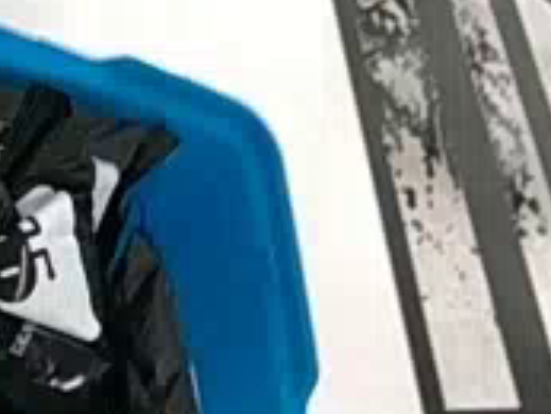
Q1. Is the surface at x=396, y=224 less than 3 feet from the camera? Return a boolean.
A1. False

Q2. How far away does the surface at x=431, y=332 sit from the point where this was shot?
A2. ~6.2 feet.

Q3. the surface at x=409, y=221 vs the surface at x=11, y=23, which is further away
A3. The surface at x=409, y=221.

